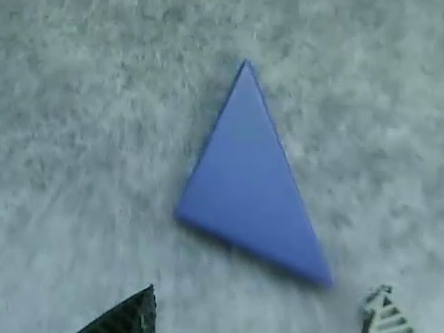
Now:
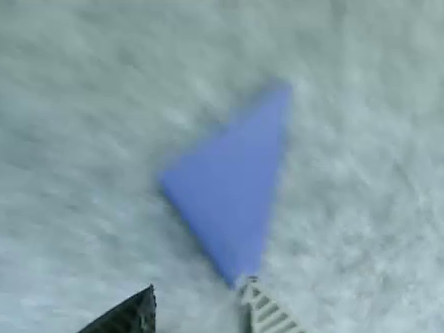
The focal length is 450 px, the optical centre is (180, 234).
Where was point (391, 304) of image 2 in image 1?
[438, 285]
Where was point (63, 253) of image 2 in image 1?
[89, 212]
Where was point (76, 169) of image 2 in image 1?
[109, 123]
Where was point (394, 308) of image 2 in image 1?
[441, 289]
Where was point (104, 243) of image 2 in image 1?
[133, 204]
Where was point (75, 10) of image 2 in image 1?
out of view
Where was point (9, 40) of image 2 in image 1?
out of view
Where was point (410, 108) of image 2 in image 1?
out of view
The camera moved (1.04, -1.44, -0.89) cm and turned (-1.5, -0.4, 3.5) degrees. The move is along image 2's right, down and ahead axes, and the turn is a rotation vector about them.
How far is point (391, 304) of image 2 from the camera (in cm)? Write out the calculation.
In image 1: (438, 285)
Lens distortion: small
Corrected for the turn = (438, 285) rotated by (1.5, 0.4, -3.5) degrees = (444, 257)
Disparity in x = 444 - 391 = 53 px
Pixels from centre = 444 - 180 = 264 px
Depth = (focal length * move right - pixels from centre * move ahead) / disparity = (450 * 1.04 - 264 * (-0.89)) / 53 = (468 - (-234.96)) / 53 = 702.96 / 53 = 13.3 cm
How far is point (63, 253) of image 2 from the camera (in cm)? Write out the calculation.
In image 1: (89, 212)
Lens distortion: small
Corrected for the turn = (89, 212) rotated by (1.5, 0.4, -3.5) degrees = (91, 206)
Disparity in y = 206 - 253 = -47 px
Pixels from centre = 206 - 234 = -28 px
Depth = (focal length * move down - pixels from centre * move ahead) / disparity = (450 * (-1.44) - (-28) * (-0.89)) / (-47) = (-648 - 24.92) / (-47) = -672.92 / (-47) = 14.3 cm
